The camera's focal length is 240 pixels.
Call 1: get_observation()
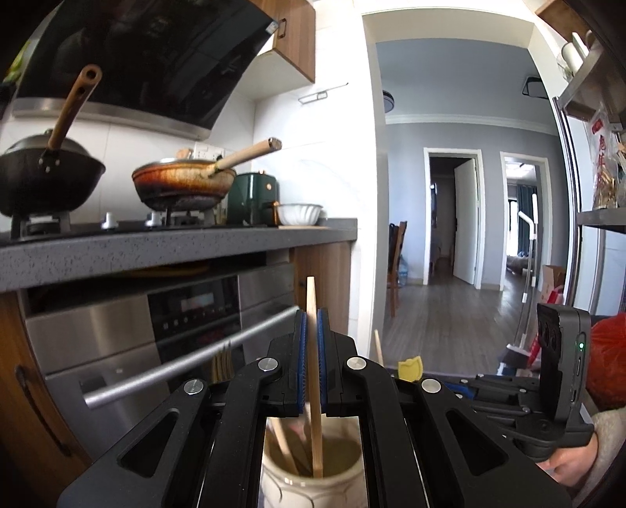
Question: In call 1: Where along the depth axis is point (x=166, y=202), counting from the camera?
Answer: Approximately 20.5 inches.

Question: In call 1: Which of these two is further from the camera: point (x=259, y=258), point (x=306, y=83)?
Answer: Point (x=306, y=83).

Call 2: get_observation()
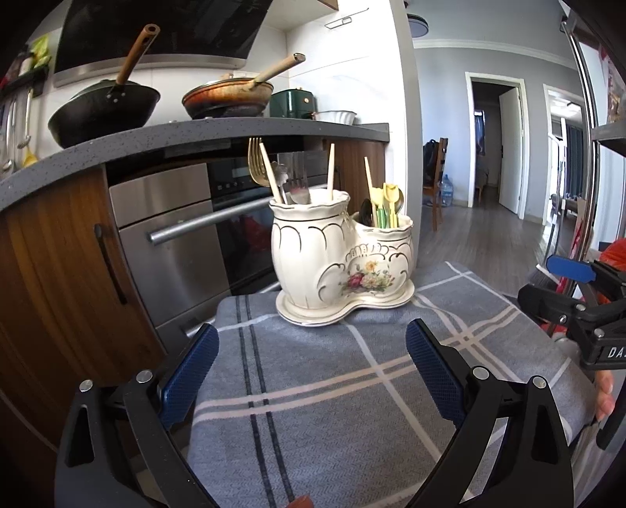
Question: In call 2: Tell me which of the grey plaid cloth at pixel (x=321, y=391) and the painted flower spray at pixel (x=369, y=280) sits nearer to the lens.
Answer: The grey plaid cloth.

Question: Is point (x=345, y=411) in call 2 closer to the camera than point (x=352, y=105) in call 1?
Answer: Yep.

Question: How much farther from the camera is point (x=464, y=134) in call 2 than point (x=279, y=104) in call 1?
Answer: 56.3 inches.

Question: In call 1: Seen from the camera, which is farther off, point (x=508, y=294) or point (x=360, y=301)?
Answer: Point (x=508, y=294).

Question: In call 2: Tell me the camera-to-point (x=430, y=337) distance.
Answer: Approximately 3.5 inches.

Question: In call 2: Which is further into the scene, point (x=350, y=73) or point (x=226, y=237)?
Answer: Point (x=350, y=73).

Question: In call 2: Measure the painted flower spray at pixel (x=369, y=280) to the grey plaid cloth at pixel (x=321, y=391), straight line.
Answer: Approximately 5.2 inches.

